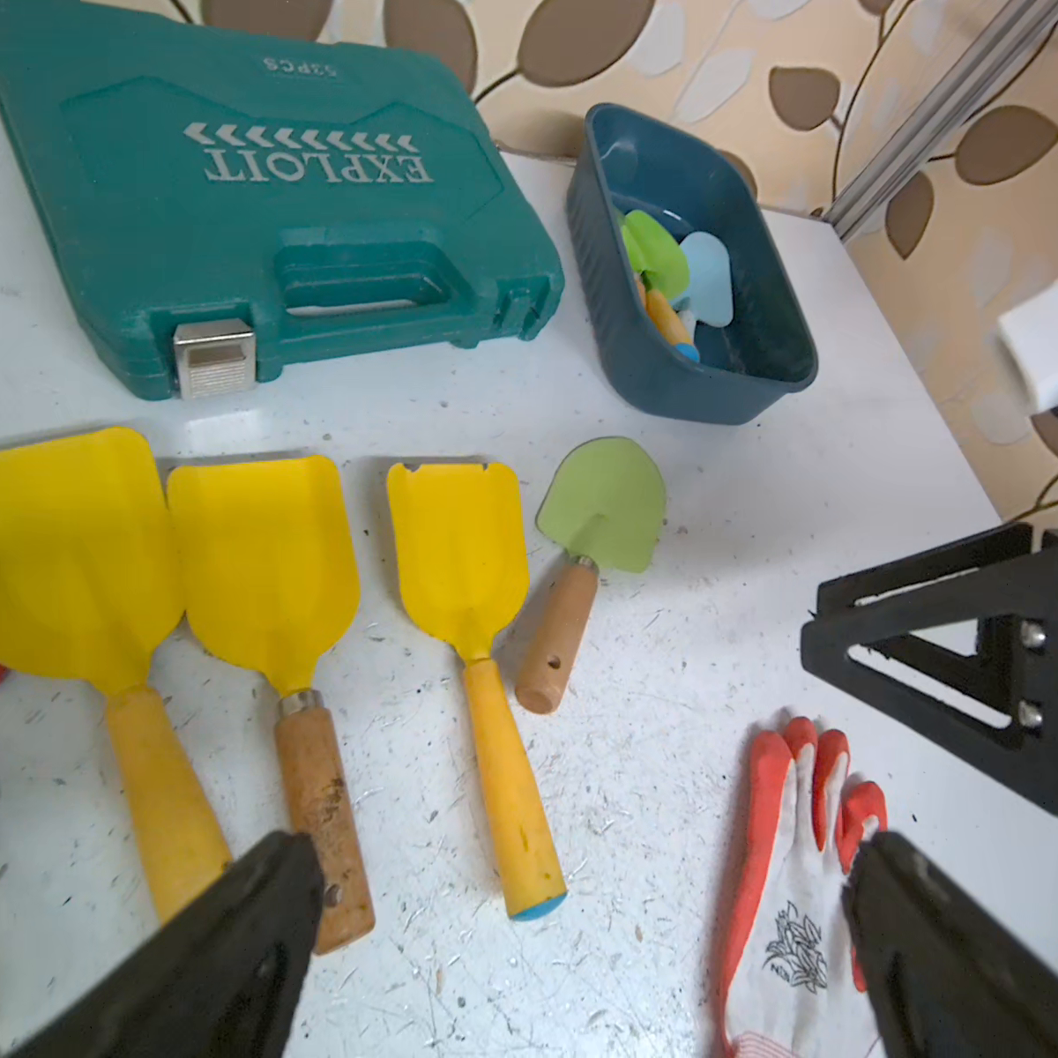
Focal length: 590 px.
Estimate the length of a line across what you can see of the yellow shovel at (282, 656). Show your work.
True size ≈ 18.7 cm
Opposite edges: (250, 462), (332, 949)
Size in pixels = √((332 − 250)² + (949 − 462)²) = 494 px
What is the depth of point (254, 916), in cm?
7.8
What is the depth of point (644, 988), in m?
0.269
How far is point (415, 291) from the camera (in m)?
0.343
